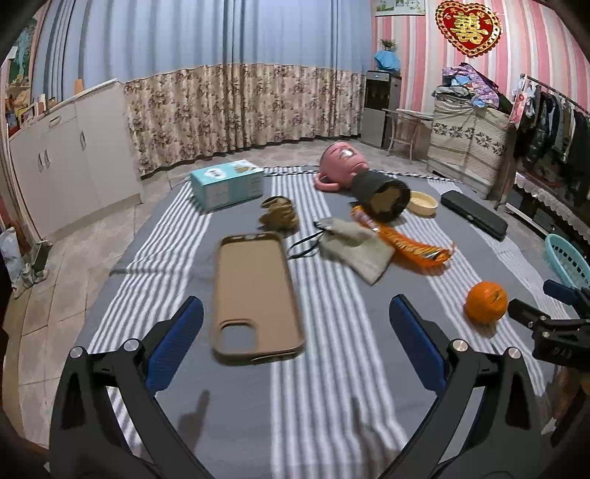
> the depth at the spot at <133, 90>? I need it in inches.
approx. 50.7 inches
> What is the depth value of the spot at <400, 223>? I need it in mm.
approx. 319 millimeters
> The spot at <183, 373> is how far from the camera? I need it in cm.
approx. 13.7 centimeters
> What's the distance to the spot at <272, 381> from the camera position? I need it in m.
approx. 0.141 meters
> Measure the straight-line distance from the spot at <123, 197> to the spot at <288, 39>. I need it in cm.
approx. 223.2 centimeters
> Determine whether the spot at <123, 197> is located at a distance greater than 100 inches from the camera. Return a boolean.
false
